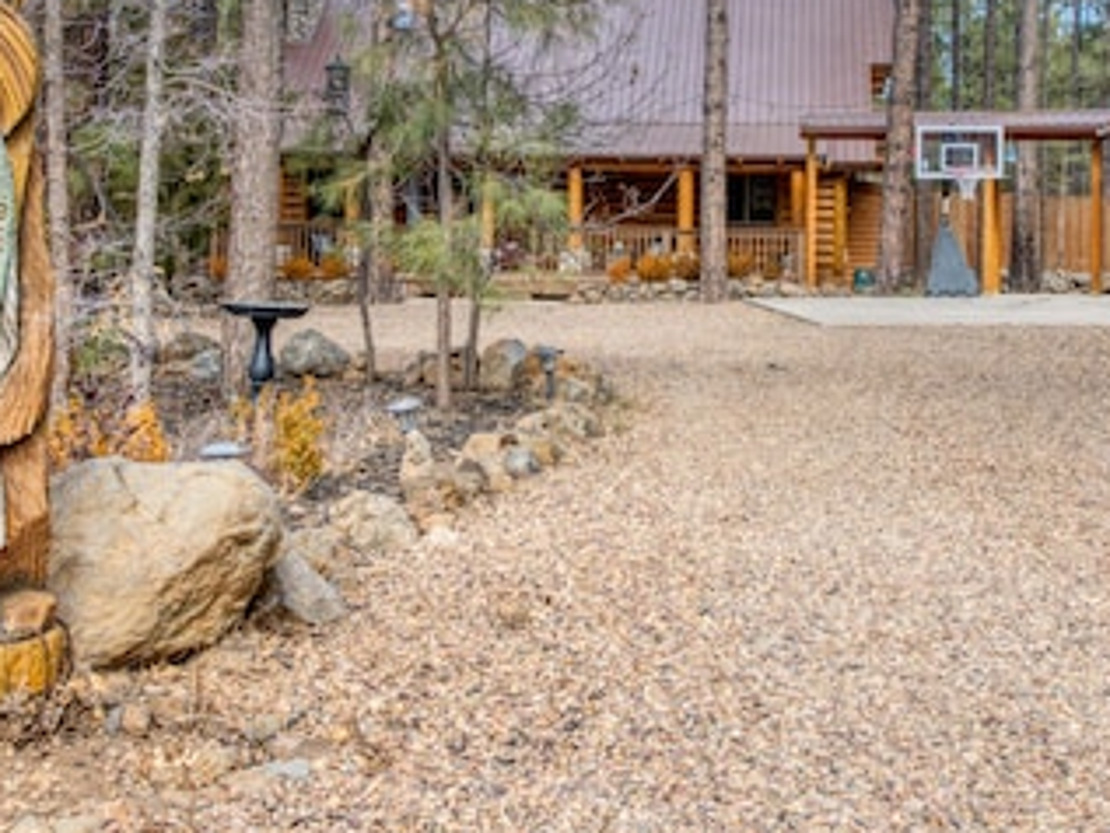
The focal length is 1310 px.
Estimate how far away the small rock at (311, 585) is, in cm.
388.9
